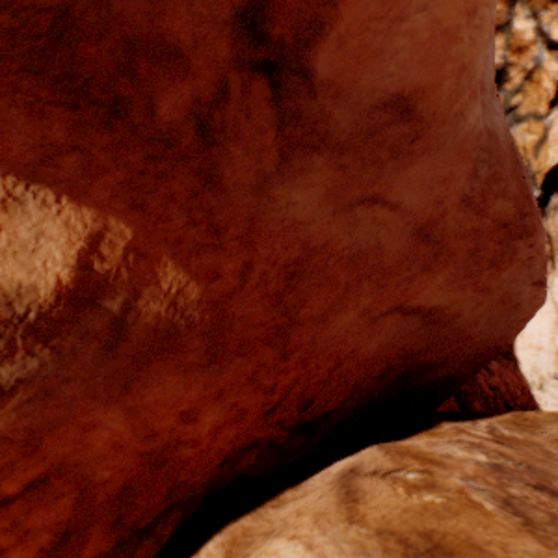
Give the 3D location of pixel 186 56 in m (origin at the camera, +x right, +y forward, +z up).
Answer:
(-0.55, 3.42, 1.33)

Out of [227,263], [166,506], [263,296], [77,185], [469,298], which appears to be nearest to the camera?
[77,185]

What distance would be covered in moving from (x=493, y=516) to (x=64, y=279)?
334 centimetres

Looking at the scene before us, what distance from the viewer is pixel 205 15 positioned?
342 centimetres

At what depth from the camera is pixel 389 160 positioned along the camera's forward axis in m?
5.03

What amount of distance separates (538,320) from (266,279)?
19.1m

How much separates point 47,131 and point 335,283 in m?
2.66

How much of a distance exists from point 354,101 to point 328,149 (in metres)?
0.44

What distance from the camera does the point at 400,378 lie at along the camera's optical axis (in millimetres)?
7082

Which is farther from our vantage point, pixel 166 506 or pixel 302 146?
pixel 166 506

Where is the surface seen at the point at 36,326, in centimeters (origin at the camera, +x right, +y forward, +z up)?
(-140, 344, -26)

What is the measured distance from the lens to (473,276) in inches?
263

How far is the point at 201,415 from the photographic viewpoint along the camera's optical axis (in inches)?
183

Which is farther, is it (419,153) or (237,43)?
(419,153)

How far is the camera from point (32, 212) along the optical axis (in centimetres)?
326

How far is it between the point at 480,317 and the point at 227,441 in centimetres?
357

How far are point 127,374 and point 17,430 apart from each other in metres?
0.71

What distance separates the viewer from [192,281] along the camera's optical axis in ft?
13.1

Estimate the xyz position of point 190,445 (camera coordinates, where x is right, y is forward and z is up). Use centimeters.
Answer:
(-69, 475, -127)

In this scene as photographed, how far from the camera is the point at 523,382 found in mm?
17617

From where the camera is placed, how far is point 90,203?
11.2 feet

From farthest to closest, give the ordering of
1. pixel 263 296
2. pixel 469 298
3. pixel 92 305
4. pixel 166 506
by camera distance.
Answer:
1. pixel 469 298
2. pixel 166 506
3. pixel 263 296
4. pixel 92 305

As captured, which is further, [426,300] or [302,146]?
[426,300]
